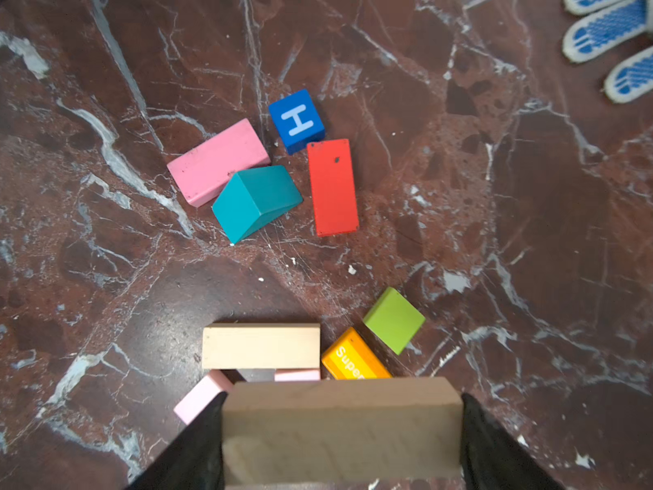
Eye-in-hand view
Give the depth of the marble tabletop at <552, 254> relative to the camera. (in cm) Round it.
about 20 cm
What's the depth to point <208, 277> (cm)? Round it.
about 20 cm
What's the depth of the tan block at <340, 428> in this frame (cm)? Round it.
about 9 cm
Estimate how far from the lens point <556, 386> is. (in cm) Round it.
about 20 cm
